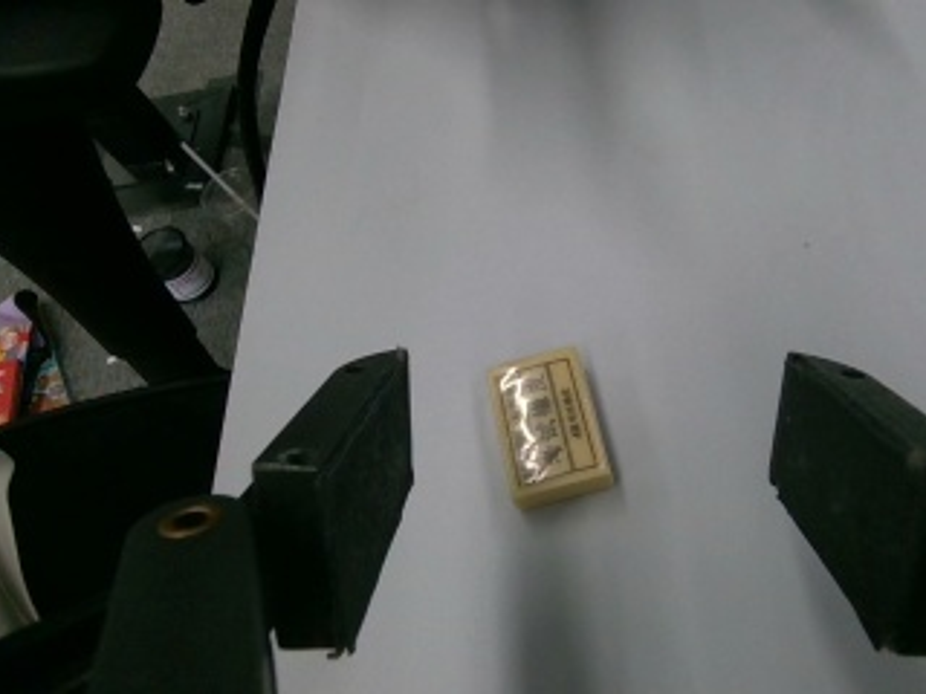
Q1. I need the width of the eraser.
A1. 0.023 meters

Q2. Need depth of the eraser from the camera.
A2. 0.142 meters

Q3. What's the physical length of the eraser?
A3. 0.033 meters

